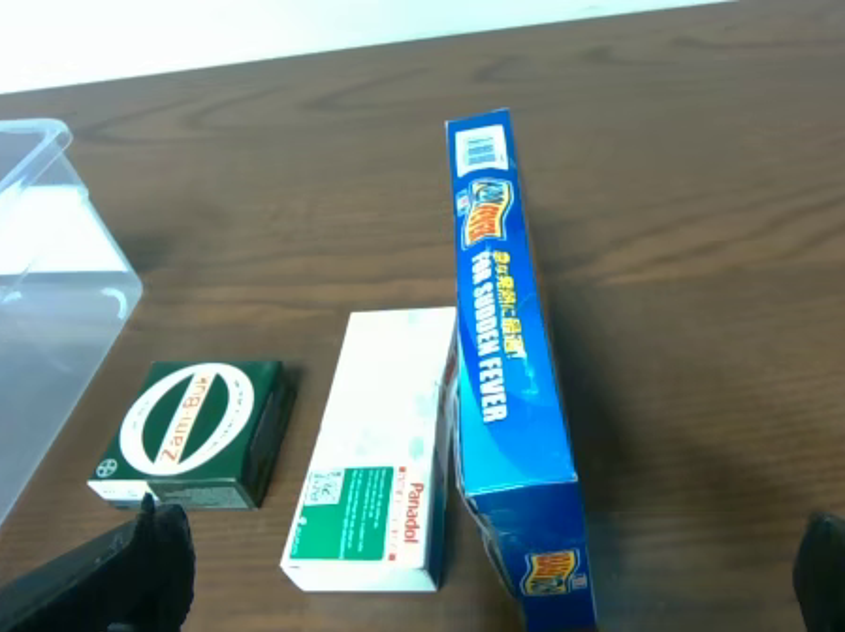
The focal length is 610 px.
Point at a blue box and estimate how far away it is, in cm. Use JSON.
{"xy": [518, 476], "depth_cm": 13.0}
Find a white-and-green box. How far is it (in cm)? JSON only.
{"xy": [367, 529], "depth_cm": 20.9}
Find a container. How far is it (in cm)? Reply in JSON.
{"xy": [19, 288], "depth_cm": 27.2}
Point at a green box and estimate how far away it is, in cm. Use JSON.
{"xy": [191, 454], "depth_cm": 24.0}
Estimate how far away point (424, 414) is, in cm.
23.6
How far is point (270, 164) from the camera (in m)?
0.44
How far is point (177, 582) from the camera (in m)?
0.09
